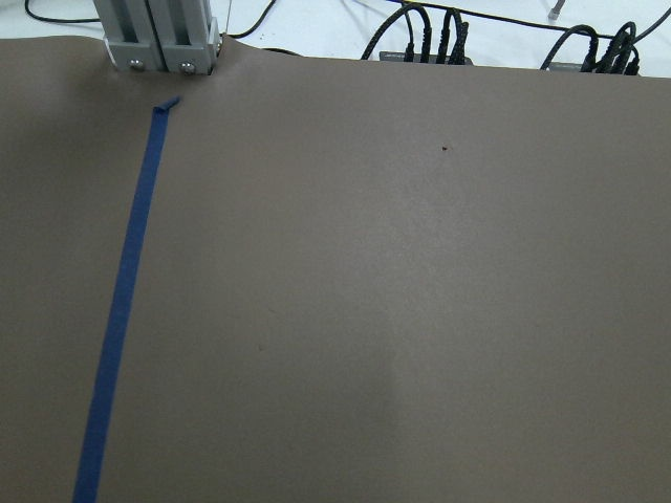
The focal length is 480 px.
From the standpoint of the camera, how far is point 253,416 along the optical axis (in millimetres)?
235

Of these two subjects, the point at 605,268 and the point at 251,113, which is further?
the point at 251,113

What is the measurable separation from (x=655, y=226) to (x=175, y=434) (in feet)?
1.006

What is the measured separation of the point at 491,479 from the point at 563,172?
200mm

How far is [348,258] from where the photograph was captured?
0.278 m

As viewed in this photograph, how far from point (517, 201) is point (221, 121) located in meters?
0.197

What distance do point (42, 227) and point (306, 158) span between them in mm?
157

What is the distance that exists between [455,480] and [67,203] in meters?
0.256

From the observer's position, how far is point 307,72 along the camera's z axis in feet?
1.123

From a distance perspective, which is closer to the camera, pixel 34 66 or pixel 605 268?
pixel 605 268

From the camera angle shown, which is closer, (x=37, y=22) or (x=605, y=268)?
(x=605, y=268)

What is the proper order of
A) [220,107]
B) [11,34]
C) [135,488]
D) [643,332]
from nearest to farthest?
[135,488], [643,332], [220,107], [11,34]

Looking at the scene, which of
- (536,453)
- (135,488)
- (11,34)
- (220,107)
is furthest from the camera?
(11,34)

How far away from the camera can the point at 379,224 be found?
0.953ft

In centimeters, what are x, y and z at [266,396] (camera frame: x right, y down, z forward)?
(-3.5, 7.3, 24.0)

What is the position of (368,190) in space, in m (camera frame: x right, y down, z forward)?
(0.020, -0.037, 0.301)

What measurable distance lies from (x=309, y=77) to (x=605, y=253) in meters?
0.225

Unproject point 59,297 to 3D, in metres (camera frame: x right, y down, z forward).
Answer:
(-0.145, 0.025, 0.253)

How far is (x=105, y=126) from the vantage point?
0.306 m

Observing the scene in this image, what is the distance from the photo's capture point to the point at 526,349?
26.2 cm

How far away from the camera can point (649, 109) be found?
35.5cm

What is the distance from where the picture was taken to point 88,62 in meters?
0.329

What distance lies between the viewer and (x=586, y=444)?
241 millimetres
